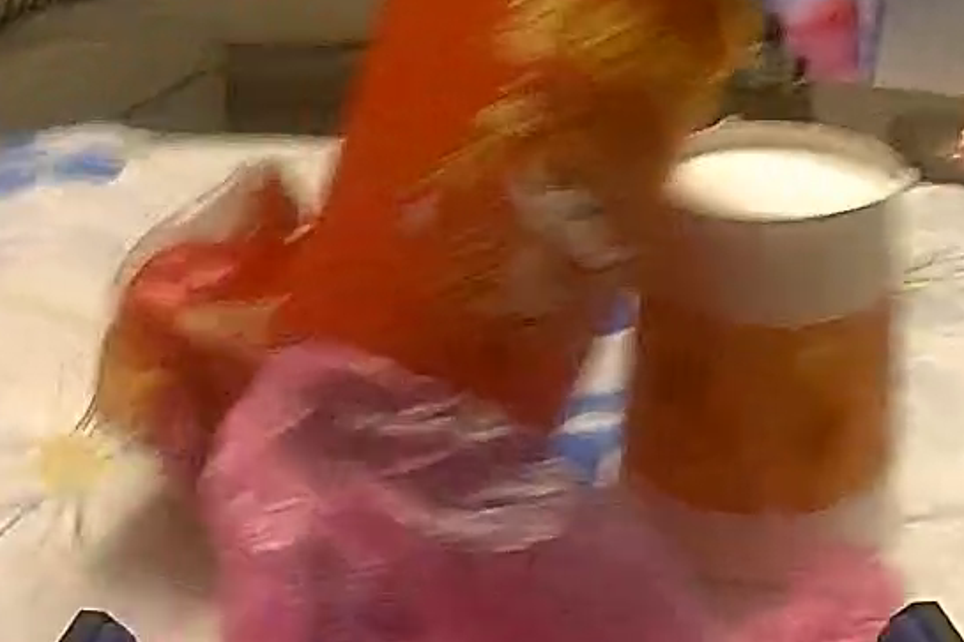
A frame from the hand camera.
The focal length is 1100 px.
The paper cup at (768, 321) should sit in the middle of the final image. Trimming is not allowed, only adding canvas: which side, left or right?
right
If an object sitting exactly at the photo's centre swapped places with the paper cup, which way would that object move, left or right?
right
